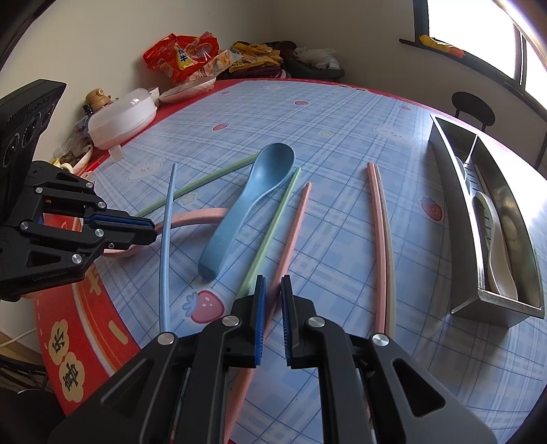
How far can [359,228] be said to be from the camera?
0.507 ft

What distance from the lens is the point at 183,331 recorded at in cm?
11.9

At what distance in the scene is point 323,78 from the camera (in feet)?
2.715

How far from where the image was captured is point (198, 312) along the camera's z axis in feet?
0.419

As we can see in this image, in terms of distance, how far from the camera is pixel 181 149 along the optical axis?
286mm

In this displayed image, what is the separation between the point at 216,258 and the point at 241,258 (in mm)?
21

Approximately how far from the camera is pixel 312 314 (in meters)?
0.090

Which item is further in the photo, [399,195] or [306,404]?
[399,195]

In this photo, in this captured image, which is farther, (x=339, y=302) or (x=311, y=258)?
(x=311, y=258)

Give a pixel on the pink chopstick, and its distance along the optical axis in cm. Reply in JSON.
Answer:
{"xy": [291, 236], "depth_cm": 15.6}

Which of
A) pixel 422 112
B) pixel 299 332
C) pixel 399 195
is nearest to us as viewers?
pixel 299 332

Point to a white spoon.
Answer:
[496, 246]

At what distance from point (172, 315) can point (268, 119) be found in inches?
12.12

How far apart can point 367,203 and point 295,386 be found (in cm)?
15.2

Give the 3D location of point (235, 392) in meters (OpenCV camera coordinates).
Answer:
(-0.021, 0.094, 0.091)

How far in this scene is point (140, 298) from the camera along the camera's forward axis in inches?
5.39

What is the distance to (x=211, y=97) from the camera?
48.0 cm

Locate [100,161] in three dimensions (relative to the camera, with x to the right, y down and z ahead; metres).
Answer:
(-0.409, -0.157, 0.358)

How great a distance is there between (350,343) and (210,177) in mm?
206
